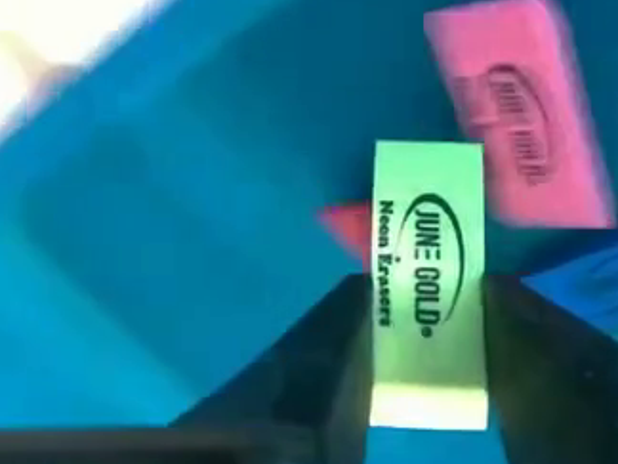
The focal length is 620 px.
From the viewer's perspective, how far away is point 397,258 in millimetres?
104

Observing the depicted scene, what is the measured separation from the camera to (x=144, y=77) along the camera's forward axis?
13.4 centimetres

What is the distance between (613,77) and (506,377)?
58 mm

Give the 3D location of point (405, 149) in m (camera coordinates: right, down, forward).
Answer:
(0.017, -0.014, 0.107)

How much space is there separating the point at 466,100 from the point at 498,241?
0.036 meters

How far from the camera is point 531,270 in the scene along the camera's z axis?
13.4 cm

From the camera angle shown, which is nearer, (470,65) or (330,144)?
(470,65)

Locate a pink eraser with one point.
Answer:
(517, 109)

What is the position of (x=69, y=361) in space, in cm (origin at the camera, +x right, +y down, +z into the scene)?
(-7.7, 4.2, 21.3)

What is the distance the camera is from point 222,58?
0.419 feet

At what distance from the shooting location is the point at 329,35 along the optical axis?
4.61 inches

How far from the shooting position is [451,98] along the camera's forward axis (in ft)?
0.384

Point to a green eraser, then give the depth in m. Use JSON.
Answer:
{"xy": [428, 281], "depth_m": 0.102}

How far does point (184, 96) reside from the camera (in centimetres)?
13.7

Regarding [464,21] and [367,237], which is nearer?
[464,21]

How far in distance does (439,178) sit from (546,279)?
0.146 feet

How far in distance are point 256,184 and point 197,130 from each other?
0.018 metres

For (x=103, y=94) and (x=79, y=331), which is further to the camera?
(x=79, y=331)

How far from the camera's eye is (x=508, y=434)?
0.089 meters
